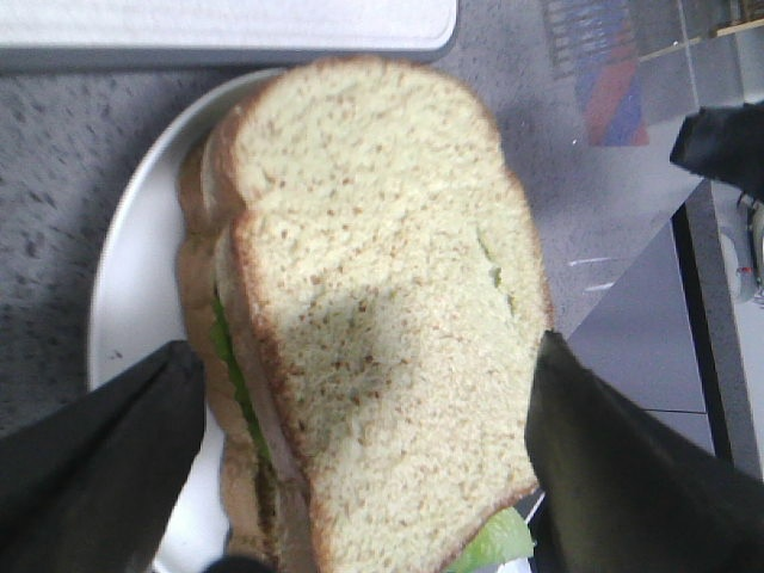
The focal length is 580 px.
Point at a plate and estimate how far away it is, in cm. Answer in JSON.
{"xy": [136, 315], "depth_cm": 16.0}
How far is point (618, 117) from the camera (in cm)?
55.2
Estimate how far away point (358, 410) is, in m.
0.152
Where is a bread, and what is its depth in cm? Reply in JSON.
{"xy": [380, 281], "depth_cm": 16.0}
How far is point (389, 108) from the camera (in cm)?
16.7
